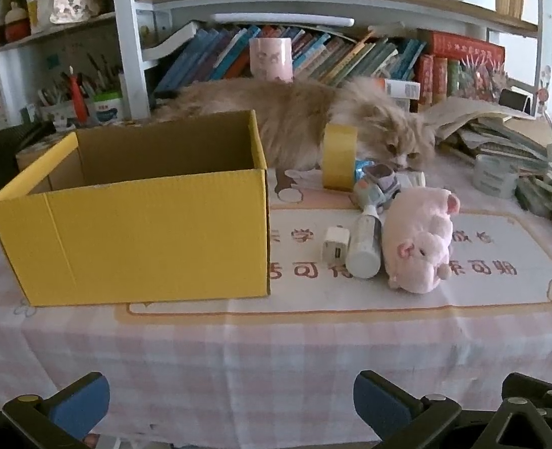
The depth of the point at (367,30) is 0.80m.
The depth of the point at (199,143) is 0.46m.
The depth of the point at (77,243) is 0.28m.
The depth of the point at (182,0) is 0.76m.
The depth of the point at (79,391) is 0.10m.
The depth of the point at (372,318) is 0.30m.
